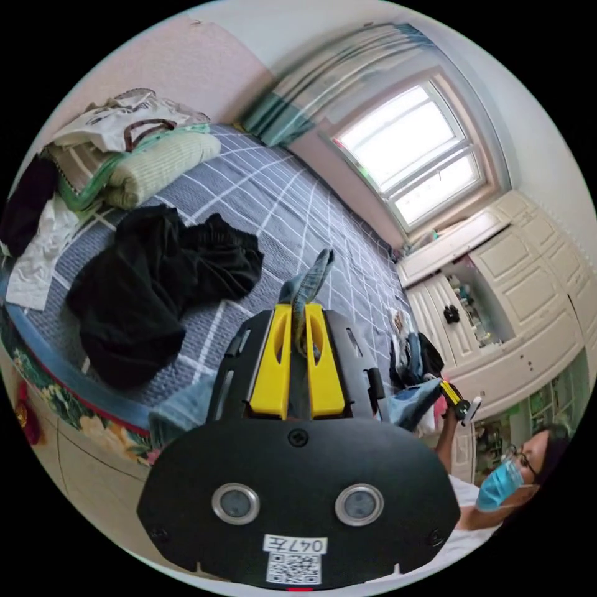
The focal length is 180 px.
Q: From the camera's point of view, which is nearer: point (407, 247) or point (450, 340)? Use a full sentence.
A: Of point (407, 247) and point (450, 340), the camera is closer to point (450, 340).
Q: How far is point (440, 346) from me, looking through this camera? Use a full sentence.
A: As far as I can tell, point (440, 346) is 4.2 ft from the camera.
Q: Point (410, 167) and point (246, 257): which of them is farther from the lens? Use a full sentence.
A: Of point (410, 167) and point (246, 257), the one with the larger depth is point (410, 167).
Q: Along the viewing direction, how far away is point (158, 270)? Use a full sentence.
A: Point (158, 270) has a depth from the camera of 0.7 ft.
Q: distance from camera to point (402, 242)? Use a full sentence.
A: Seen from the camera, point (402, 242) lies at a depth of 6.6 ft.
